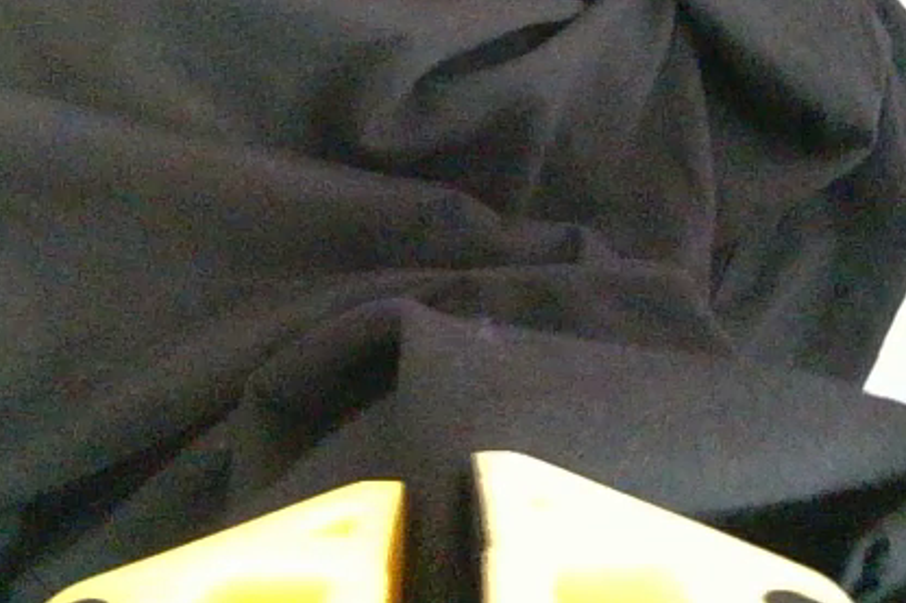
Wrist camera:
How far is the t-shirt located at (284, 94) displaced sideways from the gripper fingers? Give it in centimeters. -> left by 4 centimetres
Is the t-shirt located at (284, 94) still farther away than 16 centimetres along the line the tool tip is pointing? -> no
